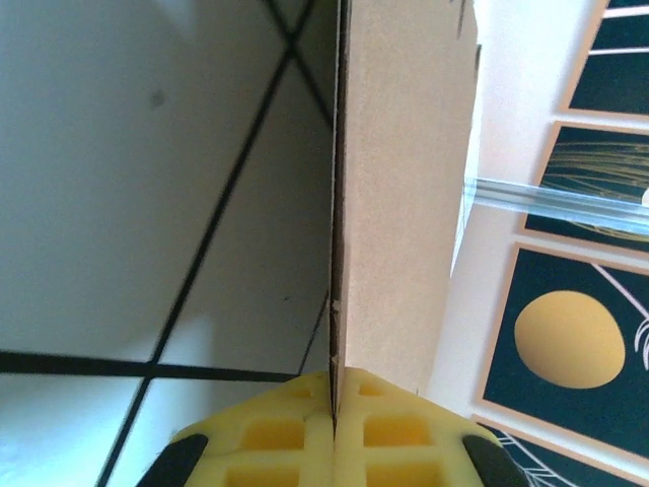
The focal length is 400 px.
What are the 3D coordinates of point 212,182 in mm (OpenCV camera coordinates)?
(-29, -17, 104)

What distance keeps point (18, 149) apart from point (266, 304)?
3.74 inches

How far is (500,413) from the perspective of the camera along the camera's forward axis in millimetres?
733

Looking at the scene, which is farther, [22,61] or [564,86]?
[564,86]

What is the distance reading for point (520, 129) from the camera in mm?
650

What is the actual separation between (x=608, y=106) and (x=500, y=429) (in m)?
0.56

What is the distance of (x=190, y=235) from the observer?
101mm

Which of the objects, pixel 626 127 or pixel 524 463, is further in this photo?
pixel 524 463

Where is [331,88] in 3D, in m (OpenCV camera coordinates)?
(0.003, -0.059, 0.150)

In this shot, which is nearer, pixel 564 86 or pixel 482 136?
pixel 564 86

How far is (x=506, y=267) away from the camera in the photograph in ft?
2.65

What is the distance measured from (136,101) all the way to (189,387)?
3.09 inches

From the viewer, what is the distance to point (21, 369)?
0.07 m

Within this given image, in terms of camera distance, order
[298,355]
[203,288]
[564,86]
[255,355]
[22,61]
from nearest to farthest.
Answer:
[22,61] → [203,288] → [255,355] → [298,355] → [564,86]

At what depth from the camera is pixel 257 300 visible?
0.14 metres

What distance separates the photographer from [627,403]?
0.68m

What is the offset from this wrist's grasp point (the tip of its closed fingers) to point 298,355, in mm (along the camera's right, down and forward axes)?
(-12, 16, 89)

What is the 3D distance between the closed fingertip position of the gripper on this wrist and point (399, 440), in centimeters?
2.4

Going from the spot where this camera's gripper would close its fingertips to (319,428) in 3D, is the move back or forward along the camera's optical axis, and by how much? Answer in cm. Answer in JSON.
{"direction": "back", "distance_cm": 2.7}

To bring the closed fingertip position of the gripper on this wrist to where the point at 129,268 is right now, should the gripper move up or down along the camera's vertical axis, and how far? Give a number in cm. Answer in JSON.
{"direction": "up", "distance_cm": 2.9}

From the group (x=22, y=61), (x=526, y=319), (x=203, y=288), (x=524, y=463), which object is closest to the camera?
(x=22, y=61)

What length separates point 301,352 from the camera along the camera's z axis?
18.6 cm

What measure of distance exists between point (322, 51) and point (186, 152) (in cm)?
7.2

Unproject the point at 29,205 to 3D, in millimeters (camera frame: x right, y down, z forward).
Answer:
(-48, -7, 65)

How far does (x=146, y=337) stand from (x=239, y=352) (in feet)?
0.15

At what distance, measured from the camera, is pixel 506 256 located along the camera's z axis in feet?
2.67

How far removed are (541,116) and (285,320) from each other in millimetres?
606
